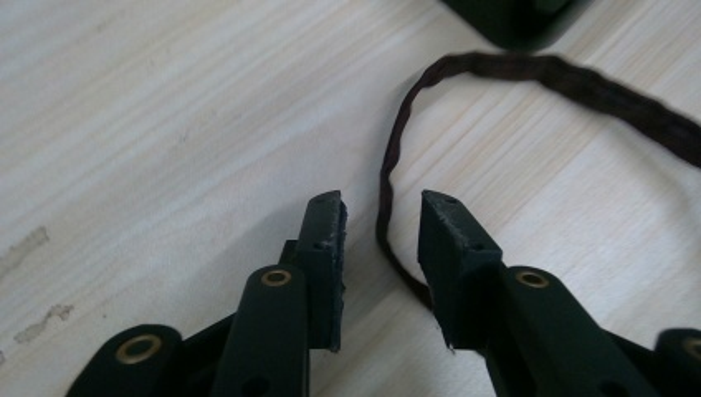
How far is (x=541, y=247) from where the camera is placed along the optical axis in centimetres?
12.2

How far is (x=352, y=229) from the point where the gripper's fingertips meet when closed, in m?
0.01

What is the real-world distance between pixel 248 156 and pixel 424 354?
0.289 feet

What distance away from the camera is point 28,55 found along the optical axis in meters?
0.13

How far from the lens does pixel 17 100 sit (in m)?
0.13

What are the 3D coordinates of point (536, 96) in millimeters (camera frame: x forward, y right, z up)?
(134, 70, 38)

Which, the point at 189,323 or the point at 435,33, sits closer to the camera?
the point at 189,323

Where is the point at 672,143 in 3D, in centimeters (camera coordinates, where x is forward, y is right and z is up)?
(13.0, 11.7, 2.0)

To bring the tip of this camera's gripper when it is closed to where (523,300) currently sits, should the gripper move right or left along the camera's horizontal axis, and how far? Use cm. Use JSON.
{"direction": "right", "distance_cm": 2.1}

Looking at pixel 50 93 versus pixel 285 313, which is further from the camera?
pixel 50 93

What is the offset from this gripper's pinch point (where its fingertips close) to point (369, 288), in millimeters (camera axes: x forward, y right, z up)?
(4, -3, -22)

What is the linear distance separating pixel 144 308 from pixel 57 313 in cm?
2.7

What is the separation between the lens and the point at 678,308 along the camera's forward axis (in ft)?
0.39

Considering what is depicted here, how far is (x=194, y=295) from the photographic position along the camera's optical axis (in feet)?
0.38

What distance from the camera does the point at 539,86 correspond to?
5.33 inches

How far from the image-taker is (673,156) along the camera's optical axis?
130 mm

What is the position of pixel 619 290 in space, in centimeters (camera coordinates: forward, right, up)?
(11.9, 9.0, -3.1)

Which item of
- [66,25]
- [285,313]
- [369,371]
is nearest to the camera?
[285,313]

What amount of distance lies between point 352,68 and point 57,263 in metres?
0.12

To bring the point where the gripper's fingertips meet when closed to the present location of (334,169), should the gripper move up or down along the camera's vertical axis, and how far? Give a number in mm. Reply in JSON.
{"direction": "up", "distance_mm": 18}

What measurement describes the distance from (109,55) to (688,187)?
0.22 m

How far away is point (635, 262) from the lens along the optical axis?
12.1cm

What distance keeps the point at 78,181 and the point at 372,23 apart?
0.396 feet

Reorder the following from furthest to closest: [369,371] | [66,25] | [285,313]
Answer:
[66,25] > [369,371] > [285,313]

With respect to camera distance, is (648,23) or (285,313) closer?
(285,313)

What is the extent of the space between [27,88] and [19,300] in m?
0.07

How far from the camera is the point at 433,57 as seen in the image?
13.7cm
